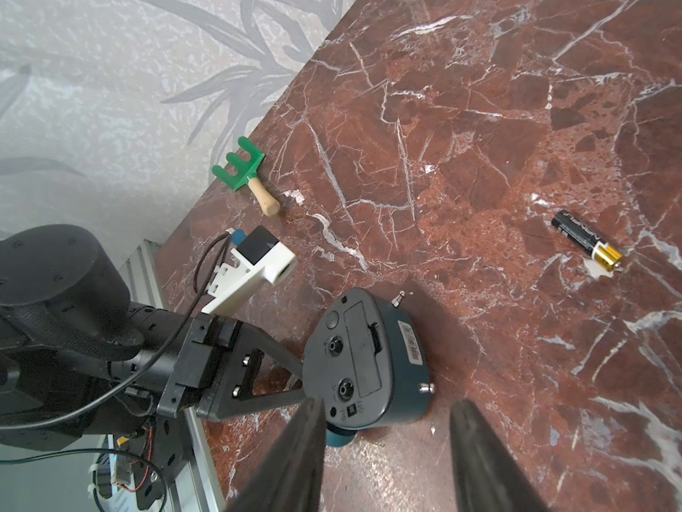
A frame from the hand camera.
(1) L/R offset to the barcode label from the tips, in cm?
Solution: Right: 1.7 cm
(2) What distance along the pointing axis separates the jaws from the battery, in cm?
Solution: Roughly 14.3 cm
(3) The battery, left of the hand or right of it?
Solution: Right
